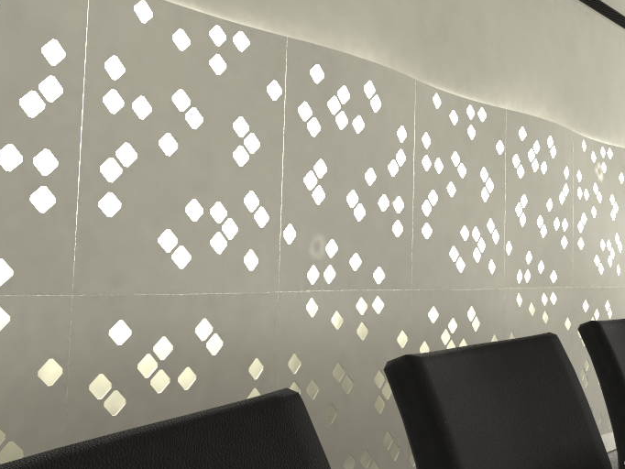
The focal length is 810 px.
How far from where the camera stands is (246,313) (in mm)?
1939

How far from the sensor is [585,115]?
3670mm

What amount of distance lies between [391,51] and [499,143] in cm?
74

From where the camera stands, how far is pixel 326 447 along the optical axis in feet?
7.16

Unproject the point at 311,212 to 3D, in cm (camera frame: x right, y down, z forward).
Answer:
(0, -6, 214)

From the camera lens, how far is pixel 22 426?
4.97 feet

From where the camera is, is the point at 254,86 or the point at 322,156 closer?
the point at 254,86

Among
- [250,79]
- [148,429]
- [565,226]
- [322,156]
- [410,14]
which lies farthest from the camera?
[565,226]

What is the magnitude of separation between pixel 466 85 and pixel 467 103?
0.11 meters

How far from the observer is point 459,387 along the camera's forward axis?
34.2 inches

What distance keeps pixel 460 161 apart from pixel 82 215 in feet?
4.90

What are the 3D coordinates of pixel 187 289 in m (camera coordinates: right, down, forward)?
(-0.27, 0.12, 1.79)

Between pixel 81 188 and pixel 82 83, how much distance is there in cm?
21

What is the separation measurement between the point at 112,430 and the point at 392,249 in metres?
1.06

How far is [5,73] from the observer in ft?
4.82

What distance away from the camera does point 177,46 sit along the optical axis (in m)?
1.86

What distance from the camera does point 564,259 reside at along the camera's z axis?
3356mm

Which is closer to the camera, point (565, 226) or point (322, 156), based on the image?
point (322, 156)

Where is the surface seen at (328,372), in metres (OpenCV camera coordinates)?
(0.04, 0.37, 2.21)

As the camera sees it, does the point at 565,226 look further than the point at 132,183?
Yes

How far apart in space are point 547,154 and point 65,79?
2154 mm

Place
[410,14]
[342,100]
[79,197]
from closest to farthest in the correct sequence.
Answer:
[79,197]
[342,100]
[410,14]

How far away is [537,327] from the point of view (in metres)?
3.18
